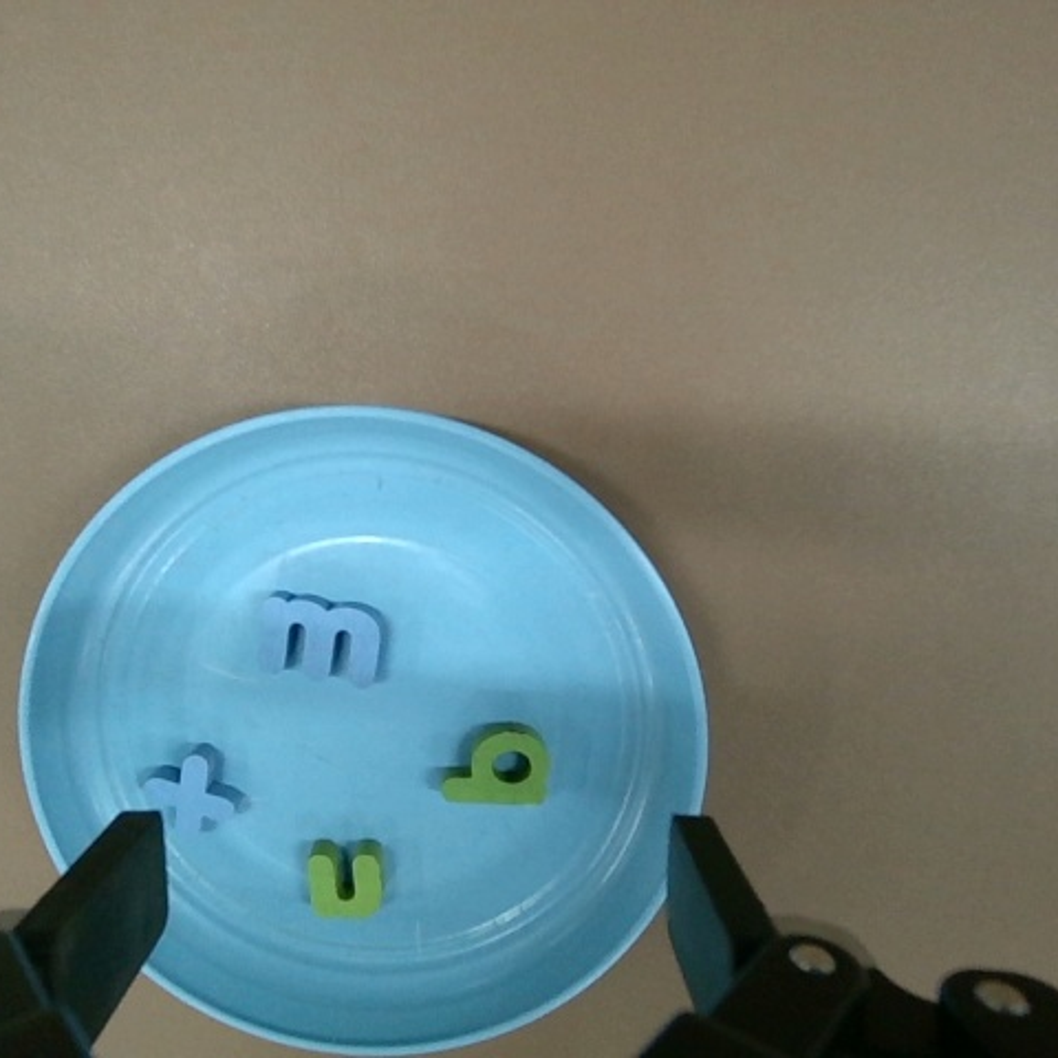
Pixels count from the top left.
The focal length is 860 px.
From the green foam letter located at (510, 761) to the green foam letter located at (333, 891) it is 70 mm.
